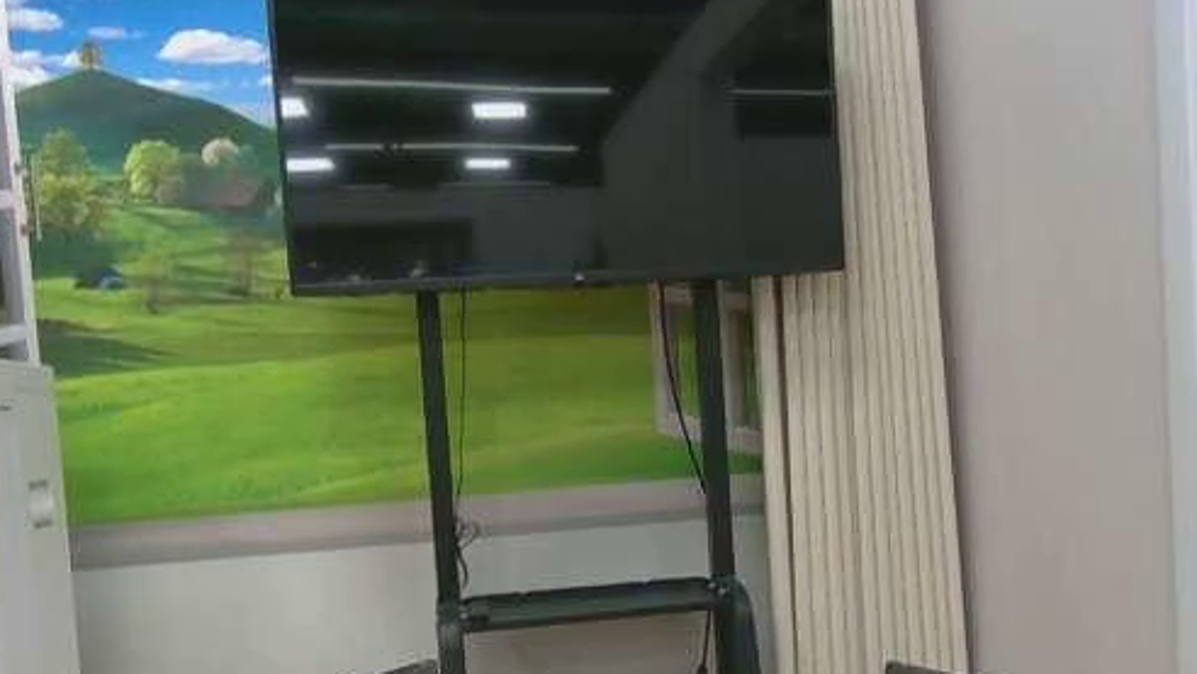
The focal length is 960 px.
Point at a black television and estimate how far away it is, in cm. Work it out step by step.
Position in the image: (558, 122)
Opposite edges: (278, 124), (835, 103)
Size in pixels = √((835 - 278)² + (124 - 103)²) = 557 px
Physical size ≈ 96.2 cm
Depth = focal length × physical size / size in pixels = 960 × 96.2 / 557 = 165.8 cm
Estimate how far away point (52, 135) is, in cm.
177.1
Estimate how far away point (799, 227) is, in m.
1.713
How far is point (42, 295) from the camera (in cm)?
178.4
